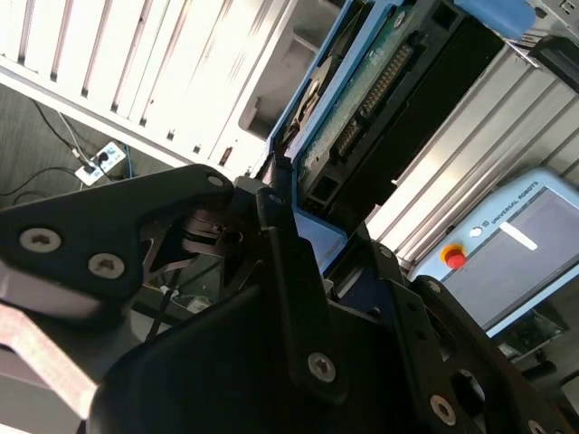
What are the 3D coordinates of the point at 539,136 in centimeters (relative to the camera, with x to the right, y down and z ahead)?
(34.9, -10.9, 49.2)

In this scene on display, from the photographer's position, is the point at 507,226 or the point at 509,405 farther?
the point at 507,226

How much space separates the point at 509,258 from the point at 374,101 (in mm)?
565

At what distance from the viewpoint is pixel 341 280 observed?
0.433 ft

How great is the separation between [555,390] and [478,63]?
2.734m

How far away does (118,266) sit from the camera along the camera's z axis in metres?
0.069

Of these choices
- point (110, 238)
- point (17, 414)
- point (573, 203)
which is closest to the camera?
point (110, 238)

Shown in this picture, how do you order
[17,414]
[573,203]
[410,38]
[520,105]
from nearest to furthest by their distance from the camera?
[410,38] < [17,414] < [520,105] < [573,203]

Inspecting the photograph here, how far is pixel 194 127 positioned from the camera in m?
0.495

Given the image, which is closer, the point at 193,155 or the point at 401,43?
the point at 401,43

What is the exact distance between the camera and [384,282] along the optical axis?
0.104 m

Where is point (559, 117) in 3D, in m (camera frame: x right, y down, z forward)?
(0.366, -0.131, 0.478)

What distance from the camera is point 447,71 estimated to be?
105mm

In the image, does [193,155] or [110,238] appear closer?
[110,238]

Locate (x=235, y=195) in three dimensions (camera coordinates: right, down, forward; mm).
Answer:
(-17, -6, 116)

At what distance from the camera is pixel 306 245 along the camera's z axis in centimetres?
9.7

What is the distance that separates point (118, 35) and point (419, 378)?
0.499 m

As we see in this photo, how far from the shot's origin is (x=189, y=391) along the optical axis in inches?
2.25

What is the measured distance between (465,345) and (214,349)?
0.073 meters

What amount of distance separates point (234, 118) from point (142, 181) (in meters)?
0.415

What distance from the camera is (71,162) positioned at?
1.440 metres

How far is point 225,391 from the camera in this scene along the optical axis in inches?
2.37

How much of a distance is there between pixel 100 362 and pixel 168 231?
0.046 m
